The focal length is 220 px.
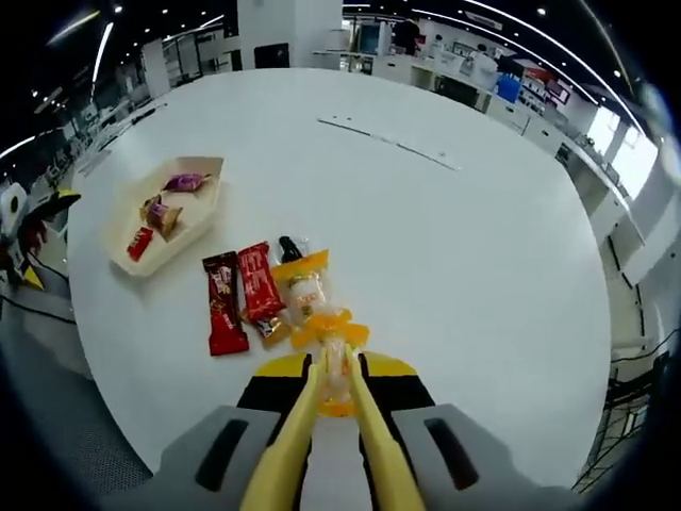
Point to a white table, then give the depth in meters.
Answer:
[479, 245], 0.238 meters

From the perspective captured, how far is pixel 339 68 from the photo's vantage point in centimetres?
245.7

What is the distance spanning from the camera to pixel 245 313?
0.177 metres

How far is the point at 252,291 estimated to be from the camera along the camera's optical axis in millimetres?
175

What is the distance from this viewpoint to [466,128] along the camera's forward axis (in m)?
0.465

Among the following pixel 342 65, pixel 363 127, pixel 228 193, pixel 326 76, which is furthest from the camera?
pixel 342 65

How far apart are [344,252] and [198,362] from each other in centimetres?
17.6

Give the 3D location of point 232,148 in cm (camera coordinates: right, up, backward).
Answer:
(-19.1, 19.6, -34.3)

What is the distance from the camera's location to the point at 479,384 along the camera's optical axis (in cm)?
15.0

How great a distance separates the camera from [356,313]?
0.623ft

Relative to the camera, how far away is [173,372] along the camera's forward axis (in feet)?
0.478

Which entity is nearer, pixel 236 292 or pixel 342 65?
pixel 236 292

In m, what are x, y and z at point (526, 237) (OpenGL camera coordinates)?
(0.286, 0.028, -0.252)

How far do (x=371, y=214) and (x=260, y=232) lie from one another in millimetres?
128

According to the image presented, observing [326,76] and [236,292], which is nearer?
[236,292]

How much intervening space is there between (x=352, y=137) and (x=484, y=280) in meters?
0.315

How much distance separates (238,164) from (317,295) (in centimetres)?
26.4

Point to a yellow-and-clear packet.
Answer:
(332, 368)

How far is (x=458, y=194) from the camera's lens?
29.0 centimetres
